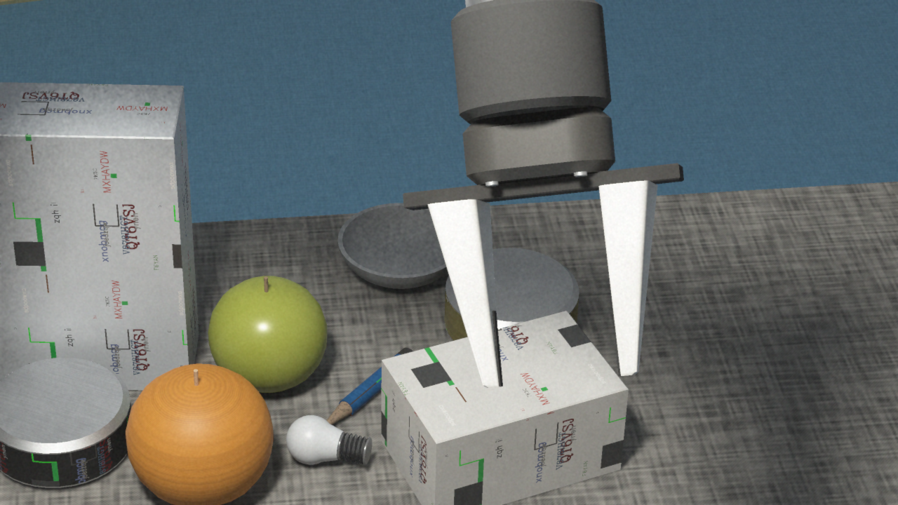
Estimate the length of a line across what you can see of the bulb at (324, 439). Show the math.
True size: about 5.0 cm
Endpoints: (286, 439), (371, 440)
Apparent size = sqrt((371 - 286)^2 + (440 - 439)^2) = 85 px
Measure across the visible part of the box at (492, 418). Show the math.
True size: about 14.8 cm
Endpoints: (386, 447), (624, 383)
Apparent size = sqrt((624 - 386)^2 + (447 - 383)^2) = 246 px
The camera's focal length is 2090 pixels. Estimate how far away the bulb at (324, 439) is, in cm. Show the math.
Depth = focal length * true size / apparent size = 2090 * 5.0 / 85 = 122.9 cm
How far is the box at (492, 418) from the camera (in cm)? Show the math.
Depth = focal length * true size / apparent size = 2090 * 14.8 / 246 = 125.7 cm
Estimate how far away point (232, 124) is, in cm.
274.0
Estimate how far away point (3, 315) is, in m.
1.25
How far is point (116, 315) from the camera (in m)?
1.25
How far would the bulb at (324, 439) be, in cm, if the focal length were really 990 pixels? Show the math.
Depth = focal length * true size / apparent size = 990 * 5.0 / 85 = 58.2 cm
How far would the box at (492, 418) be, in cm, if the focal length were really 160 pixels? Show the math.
Depth = focal length * true size / apparent size = 160 * 14.8 / 246 = 9.6 cm
